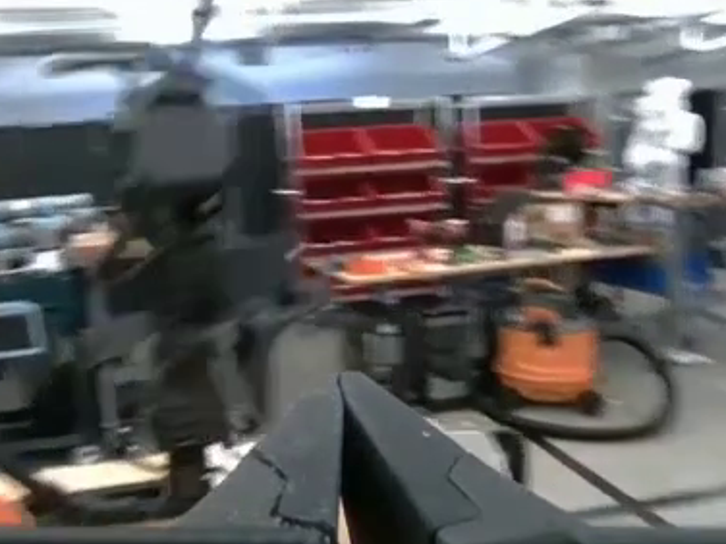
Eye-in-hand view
I'm checking: pixel x=26, y=276 further than 2 metres from the camera?
A. Yes
B. No
A. Yes
If I'm looking through this camera, how far away is pixel x=60, y=93?
A. 4.69 metres
B. 2.51 metres
A. 4.69 metres
Which has the larger distance to the camera, pixel x=16, y=326 or pixel x=321, y=110?
A. pixel x=321, y=110
B. pixel x=16, y=326
A. pixel x=321, y=110
How far is pixel x=26, y=276 from pixel x=645, y=417?
A. 1.63 metres
B. 2.85 metres
B. 2.85 metres
